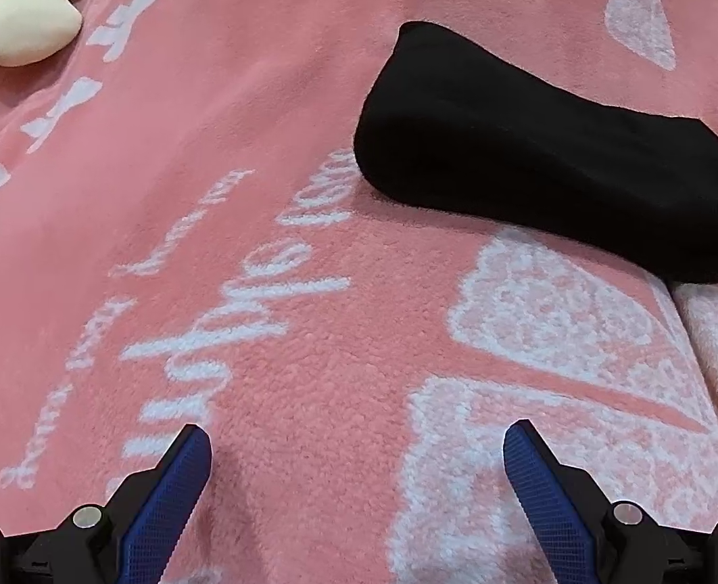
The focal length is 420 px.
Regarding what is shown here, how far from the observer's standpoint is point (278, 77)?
0.299m

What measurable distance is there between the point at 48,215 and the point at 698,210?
394mm

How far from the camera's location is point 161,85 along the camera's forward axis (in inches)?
12.43

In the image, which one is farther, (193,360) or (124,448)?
(193,360)

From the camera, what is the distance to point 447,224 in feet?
0.632

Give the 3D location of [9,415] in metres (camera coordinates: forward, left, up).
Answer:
(0.111, 0.132, -0.044)

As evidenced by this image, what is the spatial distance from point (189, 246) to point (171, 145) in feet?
0.445

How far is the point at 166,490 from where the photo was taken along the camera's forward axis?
7.7cm

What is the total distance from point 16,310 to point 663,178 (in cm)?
35.9

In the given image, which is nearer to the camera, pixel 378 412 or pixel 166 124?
pixel 378 412

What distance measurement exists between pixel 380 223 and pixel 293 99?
0.155 meters

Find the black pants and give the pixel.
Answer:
(560,162)

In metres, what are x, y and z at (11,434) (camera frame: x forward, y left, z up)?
(0.106, 0.127, -0.050)

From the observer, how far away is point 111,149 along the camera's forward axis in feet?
0.881

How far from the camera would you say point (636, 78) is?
0.333m

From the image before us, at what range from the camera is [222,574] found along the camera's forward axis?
0.087 m

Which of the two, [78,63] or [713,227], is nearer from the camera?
[713,227]

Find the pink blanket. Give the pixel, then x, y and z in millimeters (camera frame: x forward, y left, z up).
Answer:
(222, 202), at (193, 66, 44)

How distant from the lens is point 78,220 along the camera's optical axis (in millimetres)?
195
